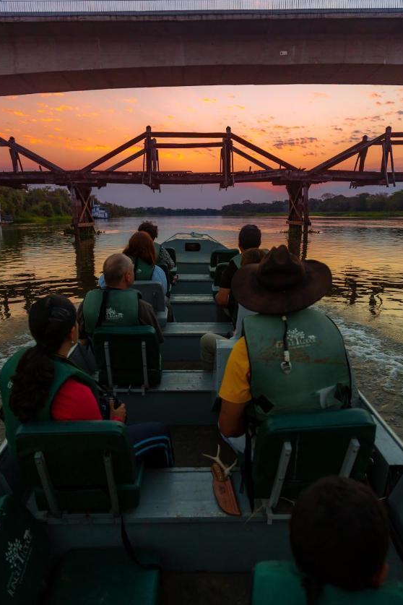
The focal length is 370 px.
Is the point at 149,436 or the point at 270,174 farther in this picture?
the point at 270,174

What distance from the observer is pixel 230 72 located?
2872 centimetres

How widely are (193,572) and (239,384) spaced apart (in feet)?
4.31

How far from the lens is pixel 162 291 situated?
18.7 ft

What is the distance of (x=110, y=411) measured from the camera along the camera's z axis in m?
2.50

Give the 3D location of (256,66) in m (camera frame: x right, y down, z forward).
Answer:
(4.14, -17.70, 27.74)

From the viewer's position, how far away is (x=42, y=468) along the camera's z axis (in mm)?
1976

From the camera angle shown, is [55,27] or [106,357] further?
[55,27]

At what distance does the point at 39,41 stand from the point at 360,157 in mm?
34690

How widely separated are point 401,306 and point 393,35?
85.1 feet

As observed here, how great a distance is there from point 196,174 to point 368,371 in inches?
1449

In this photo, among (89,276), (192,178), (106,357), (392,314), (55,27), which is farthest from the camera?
(192,178)

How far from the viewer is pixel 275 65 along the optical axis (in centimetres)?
2761

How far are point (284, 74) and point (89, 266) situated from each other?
2252 cm

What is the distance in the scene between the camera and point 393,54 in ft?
88.5

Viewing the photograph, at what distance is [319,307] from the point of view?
10.9 meters

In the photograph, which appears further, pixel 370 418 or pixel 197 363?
pixel 197 363

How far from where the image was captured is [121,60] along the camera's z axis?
26.7m

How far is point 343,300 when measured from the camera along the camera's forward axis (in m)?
11.9

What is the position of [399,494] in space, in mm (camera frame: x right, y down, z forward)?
(1264, 1226, 2395)

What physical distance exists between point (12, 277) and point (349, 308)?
45.7 feet

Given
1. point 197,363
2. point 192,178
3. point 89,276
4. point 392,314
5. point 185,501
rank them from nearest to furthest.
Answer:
point 185,501 → point 197,363 → point 392,314 → point 89,276 → point 192,178

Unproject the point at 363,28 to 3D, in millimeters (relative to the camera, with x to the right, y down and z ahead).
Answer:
(11521, -19445, 26395)
